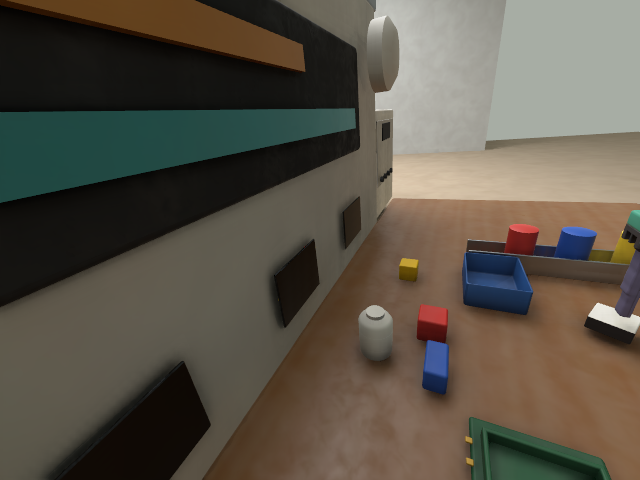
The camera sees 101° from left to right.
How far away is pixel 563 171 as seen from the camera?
457.2 centimetres

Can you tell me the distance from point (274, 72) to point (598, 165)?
6695 mm

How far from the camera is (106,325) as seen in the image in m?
0.243

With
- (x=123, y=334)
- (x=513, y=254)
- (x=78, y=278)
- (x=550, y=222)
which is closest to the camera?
(x=78, y=278)

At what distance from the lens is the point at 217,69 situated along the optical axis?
1.044 ft

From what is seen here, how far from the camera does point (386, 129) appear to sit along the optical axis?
2858mm

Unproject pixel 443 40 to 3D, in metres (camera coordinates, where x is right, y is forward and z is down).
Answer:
(3.232, 6.917, -5.222)

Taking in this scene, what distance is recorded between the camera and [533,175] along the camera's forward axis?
453.0 centimetres

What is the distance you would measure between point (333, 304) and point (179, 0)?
1.621ft

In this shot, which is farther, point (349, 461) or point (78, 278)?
point (349, 461)

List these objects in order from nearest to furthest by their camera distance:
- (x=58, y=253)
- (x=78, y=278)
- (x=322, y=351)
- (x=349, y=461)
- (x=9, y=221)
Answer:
(x=9, y=221)
(x=58, y=253)
(x=78, y=278)
(x=349, y=461)
(x=322, y=351)

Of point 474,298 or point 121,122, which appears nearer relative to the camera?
point 121,122

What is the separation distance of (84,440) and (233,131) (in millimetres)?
343

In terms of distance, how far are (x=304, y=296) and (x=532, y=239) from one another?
49.2cm

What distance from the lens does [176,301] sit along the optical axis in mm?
307

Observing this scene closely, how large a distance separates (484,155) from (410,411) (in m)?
7.989

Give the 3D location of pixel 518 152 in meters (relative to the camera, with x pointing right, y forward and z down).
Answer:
(5.012, 6.672, -2.209)

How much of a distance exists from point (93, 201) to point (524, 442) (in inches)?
18.42

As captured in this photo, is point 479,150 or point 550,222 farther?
point 479,150

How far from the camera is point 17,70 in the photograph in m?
0.174

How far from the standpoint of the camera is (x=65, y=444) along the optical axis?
0.223 m

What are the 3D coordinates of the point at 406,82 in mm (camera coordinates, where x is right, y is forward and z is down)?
(2497, 7630, -4547)

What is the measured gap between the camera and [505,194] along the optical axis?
3751 millimetres
